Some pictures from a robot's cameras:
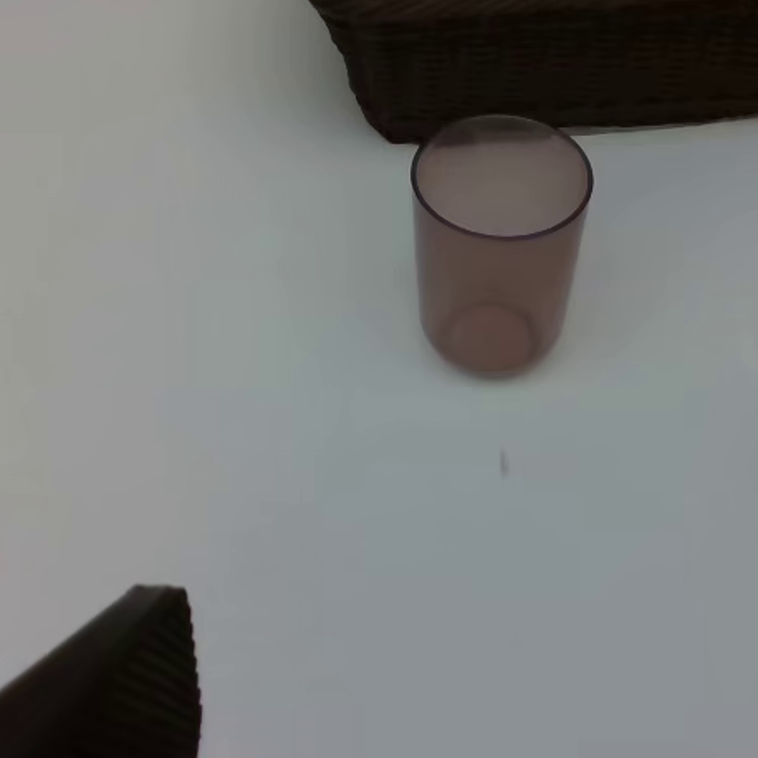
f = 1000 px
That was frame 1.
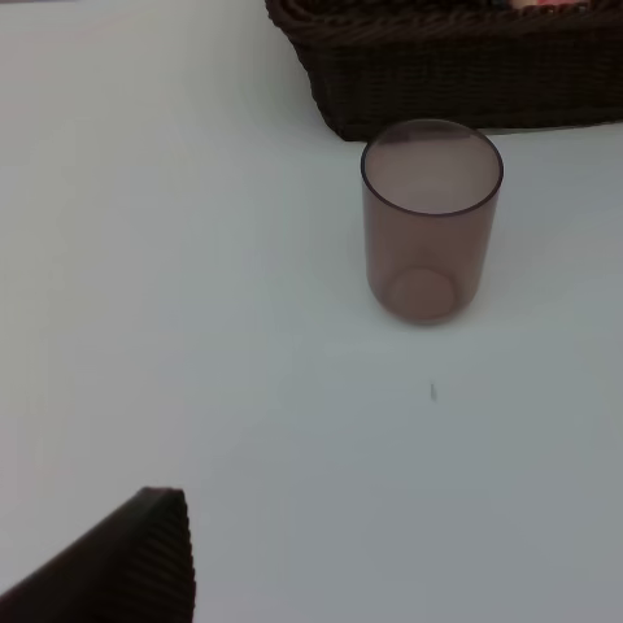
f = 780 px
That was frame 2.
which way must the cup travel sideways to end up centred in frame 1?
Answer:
left
